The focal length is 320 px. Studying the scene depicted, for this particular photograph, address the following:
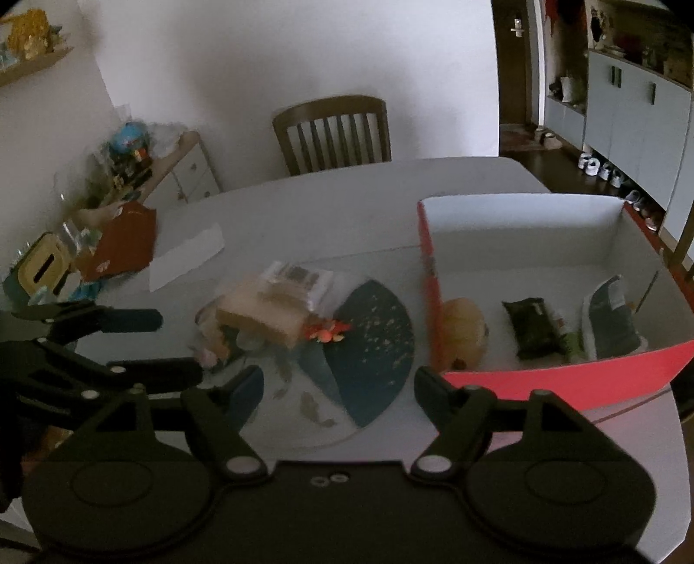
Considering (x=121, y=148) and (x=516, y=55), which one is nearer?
(x=121, y=148)

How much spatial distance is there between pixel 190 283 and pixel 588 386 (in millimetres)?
535

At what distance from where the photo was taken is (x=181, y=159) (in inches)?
40.09

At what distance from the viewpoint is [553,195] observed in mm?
291

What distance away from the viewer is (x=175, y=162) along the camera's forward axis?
985 millimetres

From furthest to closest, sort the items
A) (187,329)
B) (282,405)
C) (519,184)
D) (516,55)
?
(516,55) > (519,184) > (187,329) > (282,405)

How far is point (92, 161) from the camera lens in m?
0.83

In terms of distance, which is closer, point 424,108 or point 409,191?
point 409,191

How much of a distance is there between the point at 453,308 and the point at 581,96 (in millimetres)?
2838

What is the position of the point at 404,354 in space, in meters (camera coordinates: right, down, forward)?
(0.066, 0.059, 0.328)

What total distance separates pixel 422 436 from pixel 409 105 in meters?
1.24

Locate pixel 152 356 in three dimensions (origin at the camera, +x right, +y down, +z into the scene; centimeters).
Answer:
(-26.5, 8.3, 39.6)

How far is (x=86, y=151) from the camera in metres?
0.81

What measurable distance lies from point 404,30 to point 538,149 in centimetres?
188.6

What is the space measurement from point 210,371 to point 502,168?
24.21 inches

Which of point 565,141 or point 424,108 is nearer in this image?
point 424,108

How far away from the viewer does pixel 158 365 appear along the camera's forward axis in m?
0.14

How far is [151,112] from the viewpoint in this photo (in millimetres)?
1043

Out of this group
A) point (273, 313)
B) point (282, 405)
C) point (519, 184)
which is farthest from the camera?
point (519, 184)

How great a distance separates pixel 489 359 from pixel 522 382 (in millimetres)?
114

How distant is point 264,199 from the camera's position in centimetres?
62.1

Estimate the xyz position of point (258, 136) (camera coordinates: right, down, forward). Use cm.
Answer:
(-34.2, -66.6, 119.6)

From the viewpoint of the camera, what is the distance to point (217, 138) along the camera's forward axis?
118.3 centimetres
